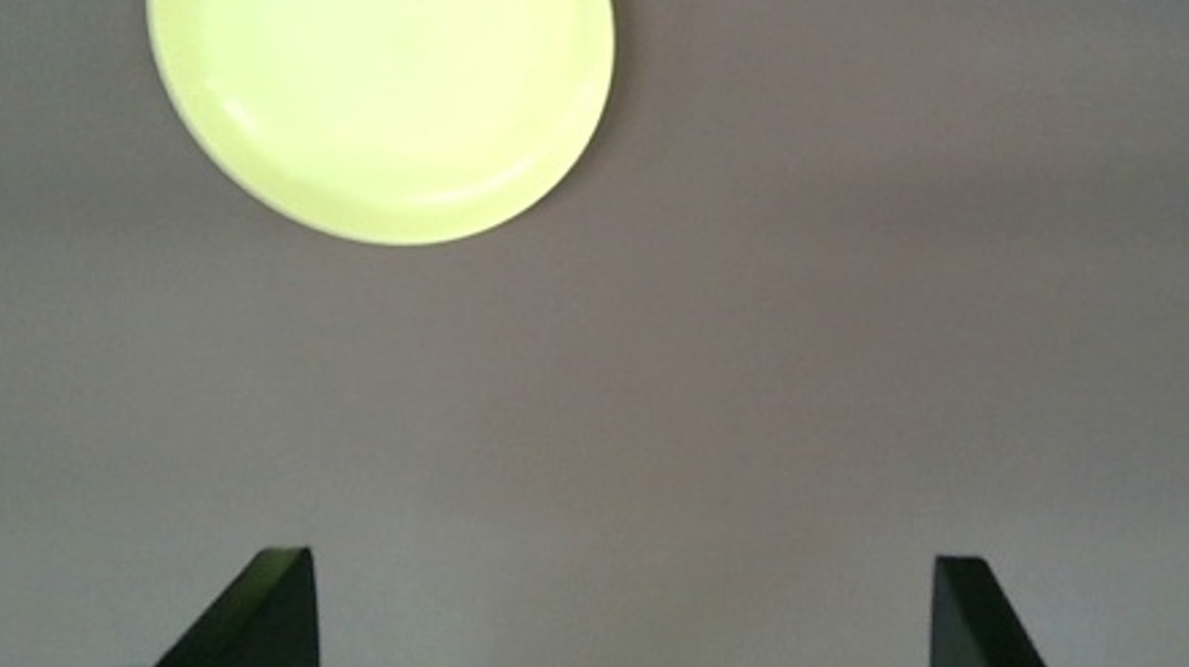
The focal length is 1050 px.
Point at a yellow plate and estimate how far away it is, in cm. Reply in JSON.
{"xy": [382, 14], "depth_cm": 43.3}
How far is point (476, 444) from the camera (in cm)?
52.3
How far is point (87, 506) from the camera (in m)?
0.531
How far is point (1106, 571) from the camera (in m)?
0.569
